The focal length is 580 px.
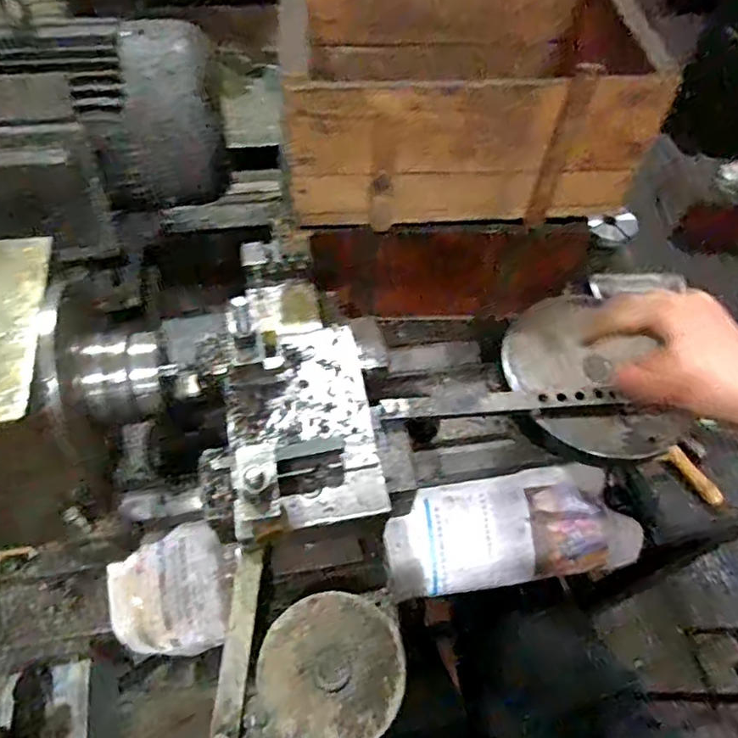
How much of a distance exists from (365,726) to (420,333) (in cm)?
50.9

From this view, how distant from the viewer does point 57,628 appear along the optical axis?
21.82 inches

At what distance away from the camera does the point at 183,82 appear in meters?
0.626

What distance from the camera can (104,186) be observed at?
623mm

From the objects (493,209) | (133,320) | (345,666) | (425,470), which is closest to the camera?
(345,666)

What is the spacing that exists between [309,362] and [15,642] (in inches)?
15.67

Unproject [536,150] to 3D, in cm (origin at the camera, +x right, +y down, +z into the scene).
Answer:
(16.4, -21.2, 57.7)

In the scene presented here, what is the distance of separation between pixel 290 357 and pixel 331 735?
0.931ft

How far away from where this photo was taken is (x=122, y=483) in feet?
1.754

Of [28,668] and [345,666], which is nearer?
[345,666]

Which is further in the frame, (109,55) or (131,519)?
(109,55)

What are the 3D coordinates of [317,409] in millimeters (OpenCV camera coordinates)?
(-42, 34, 476)

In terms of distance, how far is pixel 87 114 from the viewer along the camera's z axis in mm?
590

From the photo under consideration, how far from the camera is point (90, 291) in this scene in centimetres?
65.2

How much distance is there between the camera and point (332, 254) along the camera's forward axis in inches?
28.20

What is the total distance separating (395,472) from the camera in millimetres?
514

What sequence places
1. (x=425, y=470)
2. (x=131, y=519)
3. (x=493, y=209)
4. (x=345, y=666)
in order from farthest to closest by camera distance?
(x=493, y=209), (x=425, y=470), (x=131, y=519), (x=345, y=666)

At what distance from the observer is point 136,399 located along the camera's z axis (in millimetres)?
429

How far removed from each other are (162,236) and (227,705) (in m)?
0.518

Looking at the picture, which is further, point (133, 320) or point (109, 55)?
point (133, 320)

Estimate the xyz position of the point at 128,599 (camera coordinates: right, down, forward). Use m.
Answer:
(-0.235, 0.226, 0.560)

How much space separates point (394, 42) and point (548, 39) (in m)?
0.181

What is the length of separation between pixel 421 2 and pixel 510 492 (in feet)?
1.865
